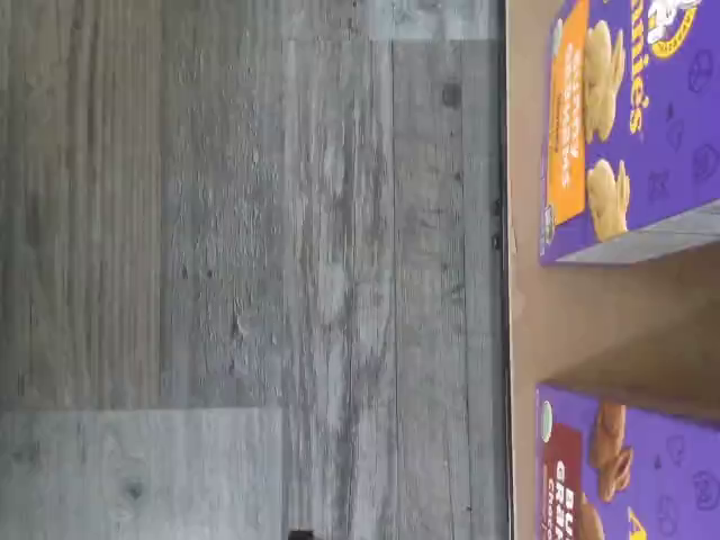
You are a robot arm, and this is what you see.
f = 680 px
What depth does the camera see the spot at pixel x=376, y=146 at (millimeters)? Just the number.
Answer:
461
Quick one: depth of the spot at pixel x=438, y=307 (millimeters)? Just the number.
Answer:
454
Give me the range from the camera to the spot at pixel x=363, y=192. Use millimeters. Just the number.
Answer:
459
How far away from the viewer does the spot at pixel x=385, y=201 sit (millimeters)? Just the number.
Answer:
459
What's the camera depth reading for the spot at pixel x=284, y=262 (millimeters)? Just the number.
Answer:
456
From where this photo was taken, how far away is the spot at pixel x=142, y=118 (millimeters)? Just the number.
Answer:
463
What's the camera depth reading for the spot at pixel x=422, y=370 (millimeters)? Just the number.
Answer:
451
